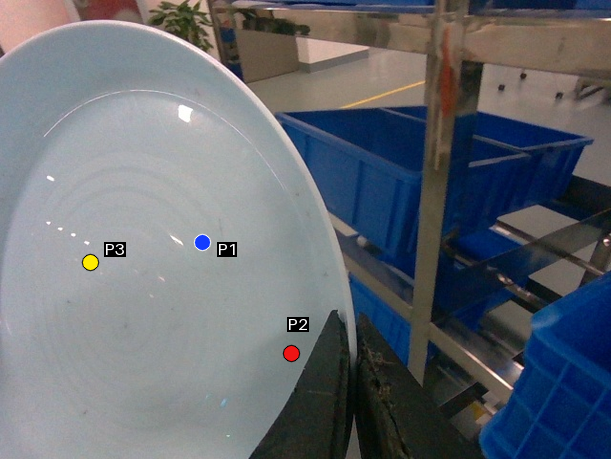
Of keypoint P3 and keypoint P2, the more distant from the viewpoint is keypoint P3.
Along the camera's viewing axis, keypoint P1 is 0.121 meters out.
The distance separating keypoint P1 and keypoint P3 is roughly 0.049 meters.
